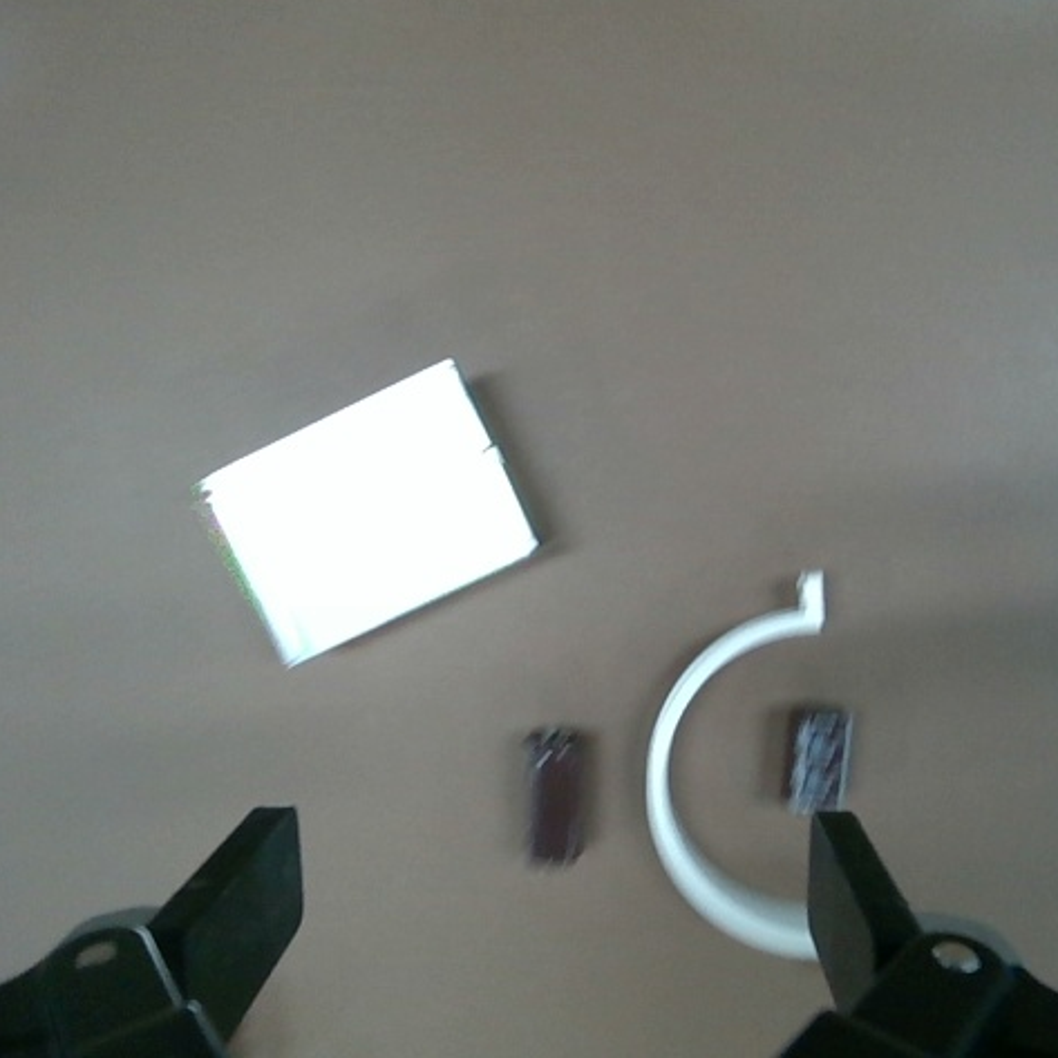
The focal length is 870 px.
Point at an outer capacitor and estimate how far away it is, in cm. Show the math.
Position in the image: (553, 792)
Edges: (555, 728), (555, 864)
Span in pixels = 864 - 728 = 136 px
True span ≈ 6.7 cm
Depth = focal length · true span / span in pixels = 870 · 6.7 / 136 = 42.9 cm
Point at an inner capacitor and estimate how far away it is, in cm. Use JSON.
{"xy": [819, 757], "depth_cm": 40.9}
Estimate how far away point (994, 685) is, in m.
0.433
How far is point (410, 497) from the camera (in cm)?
40.4
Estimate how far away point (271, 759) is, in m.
0.453
